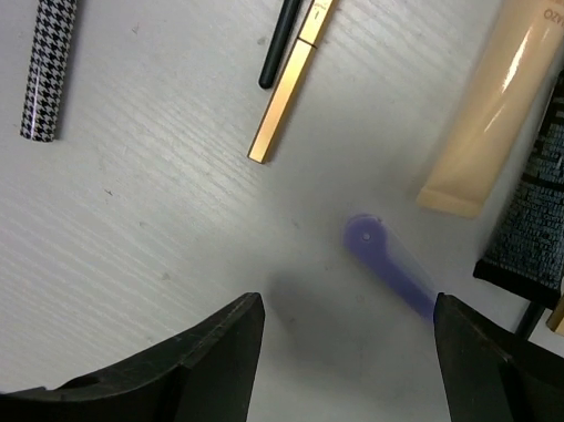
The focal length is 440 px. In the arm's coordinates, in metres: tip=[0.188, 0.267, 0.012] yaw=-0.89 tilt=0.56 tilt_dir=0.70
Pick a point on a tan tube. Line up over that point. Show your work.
Tan tube: pixel (539, 10)
Spot straight below the gripper: (347, 289)
Error right in the picture ≈ 0.053 m
Error up in the picture ≈ 0.089 m
Picture right, in the arm's axes = (cos(yaw), sin(yaw)) = (cos(-0.89), sin(-0.89)) = (0.629, -0.777)
Picture up, in the arm's axes = (-sin(yaw), cos(yaw)) = (0.777, 0.629)
Move = error right × picture right + error up × picture up = 0.053 × (0.629, -0.777) + 0.089 × (0.777, 0.629) = (0.102, 0.015) m
Target = tip + move = (0.188, 0.267) + (0.102, 0.015) = (0.290, 0.282) m
Length of the move = √(0.102² + 0.015²) = 0.103 m
Lined up before the move (within 0.02 m)? 0.103 ≥ 0.02, so no
